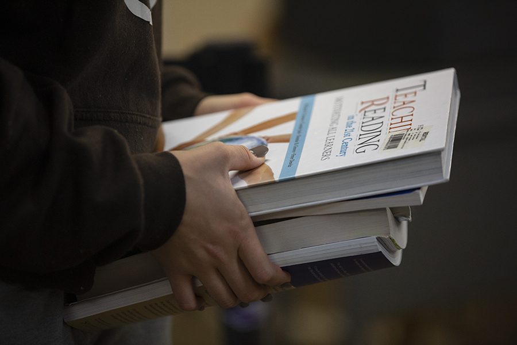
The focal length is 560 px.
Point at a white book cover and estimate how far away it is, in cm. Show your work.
Location: (336, 128)
Edges: (166, 149), (455, 114)
Size in the image = sqrt((455 - 166)^2 + (149 - 114)^2) = 291 px
Physical size: about 22.8 cm
Distance from the camera = focal length * physical size / size in the image = 560 * 22.8 / 291 = 43.9 cm
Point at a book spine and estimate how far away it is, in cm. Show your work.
Location: (173, 309)
Edges: (70, 325), (385, 258)
Size in the image = sqrt((385 - 70)^2 + (325 - 258)^2) = 322 px
Physical size: about 23.3 cm
Distance from the camera = focal length * physical size / size in the image = 560 * 23.3 / 322 = 40.5 cm
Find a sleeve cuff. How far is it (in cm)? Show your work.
Location: (160, 198)
Edges: (159, 246), (162, 152)
Size in the image = sqrt((162 - 159)^2 + (246 - 152)^2) = 94 px
Physical size: about 5.9 cm
Distance from the camera = focal length * physical size / size in the image = 560 * 5.9 / 94 = 35.1 cm
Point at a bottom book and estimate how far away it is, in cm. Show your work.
Location: (167, 303)
Edges: (66, 308), (401, 250)
Size in the image = sqrt((401 - 66)^2 + (308 - 250)^2) = 340 px
Physical size: about 24.3 cm
Distance from the camera = focal length * physical size / size in the image = 560 * 24.3 / 340 = 40.0 cm
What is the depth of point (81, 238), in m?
0.327
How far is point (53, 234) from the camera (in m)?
0.325
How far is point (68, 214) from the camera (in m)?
0.325
